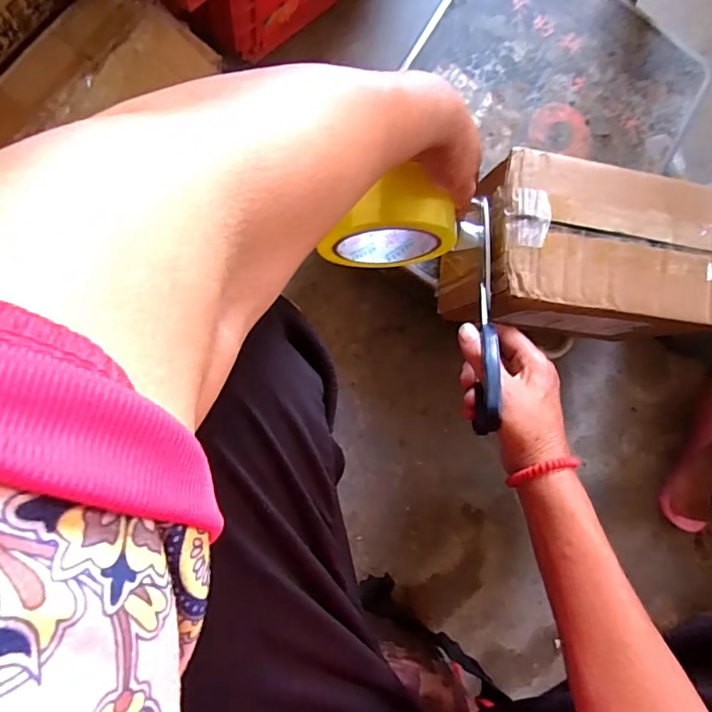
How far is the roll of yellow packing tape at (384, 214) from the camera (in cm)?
39.0
